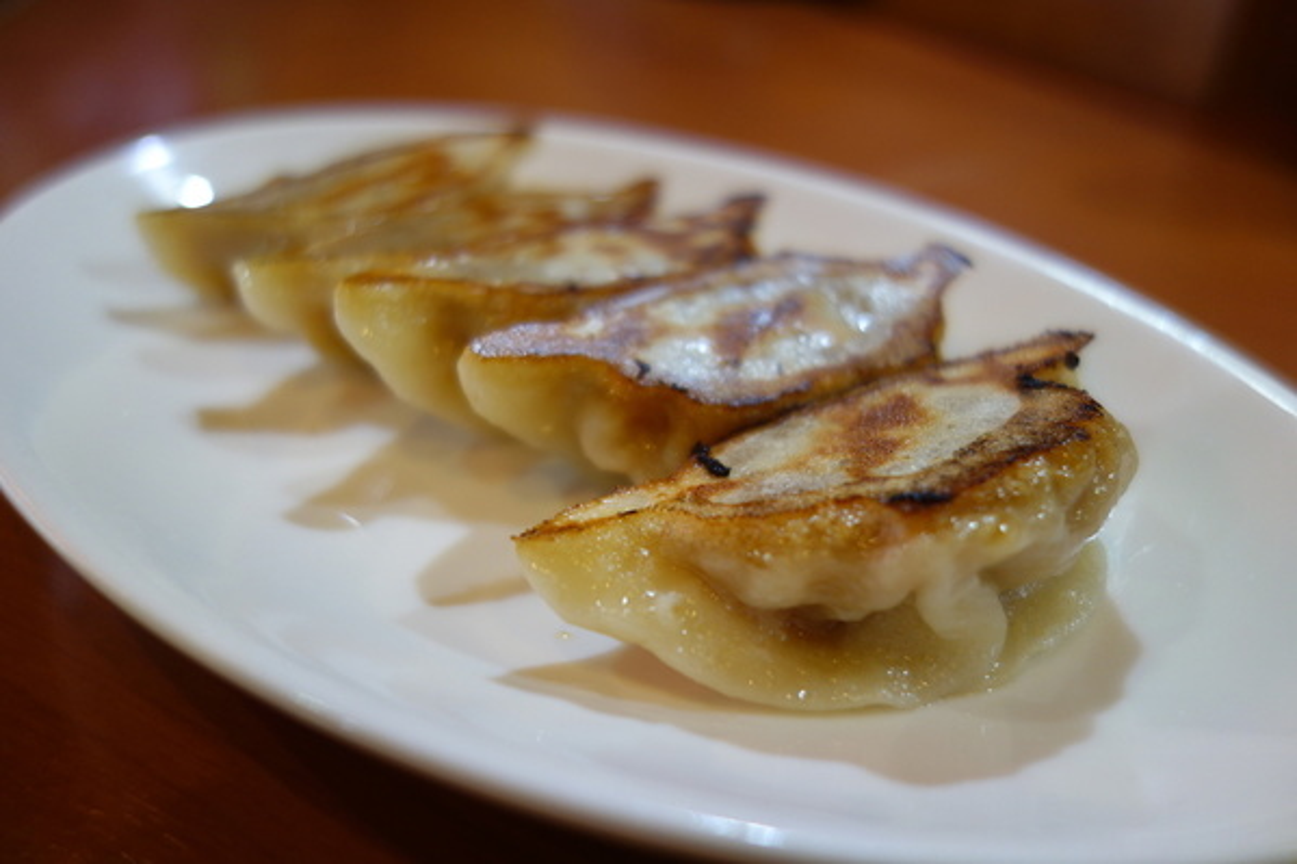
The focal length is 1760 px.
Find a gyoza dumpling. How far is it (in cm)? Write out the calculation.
Location: (858, 538)
Endpoints: (559, 611), (1131, 468)
Apparent size = √((1131 - 559)² + (611 - 468)²) = 590 px
True size ≈ 7.5 cm
Depth = focal length × true size / apparent size = 1760 × 7.5 / 590 = 22.4 cm
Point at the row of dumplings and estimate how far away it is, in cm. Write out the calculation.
Location: (704, 408)
Endpoints: (141, 217), (1094, 598)
Apparent size = √((1094 - 141)² + (598 - 217)²) = 1026 px
True size ≈ 14.6 cm
Depth = focal length × true size / apparent size = 1760 × 14.6 / 1026 = 25.0 cm
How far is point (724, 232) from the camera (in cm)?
30.4
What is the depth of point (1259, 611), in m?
0.231
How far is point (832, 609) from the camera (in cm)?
22.2
